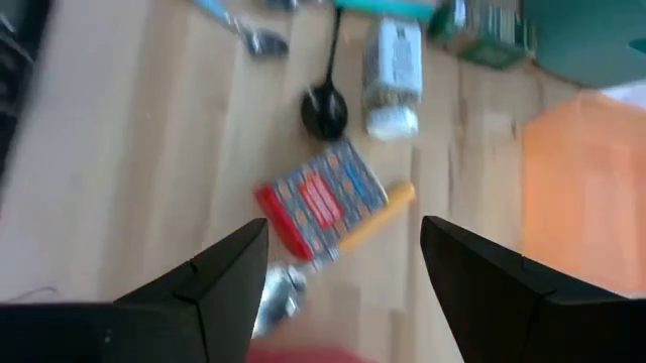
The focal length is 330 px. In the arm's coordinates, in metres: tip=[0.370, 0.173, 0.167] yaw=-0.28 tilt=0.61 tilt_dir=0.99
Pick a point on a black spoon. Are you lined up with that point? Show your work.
Black spoon: pixel (325, 105)
Where the gripper would land if lowered vertically: (298, 245)
Gap right in the picture: about 0.023 m
Gap up in the picture: about 0.117 m
Picture right, in the arm's axes = (cos(yaw), sin(yaw)) = (cos(-0.28), sin(-0.28)) = (0.961, -0.276)
Picture up, in the arm's axes = (-sin(yaw), cos(yaw)) = (0.276, 0.961)
Move = gap right * picture right + gap up * picture up = 0.023 * (0.961, -0.276) + 0.117 * (0.276, 0.961) = (0.054, 0.106) m
New position = tip + move = (0.370, 0.173) + (0.054, 0.106) = (0.424, 0.279) m
Length of the move = sqrt(0.054^2 + 0.106^2) = 0.119 m
Lined up (within 0.02 m)? 0.119 >= 0.02, so no
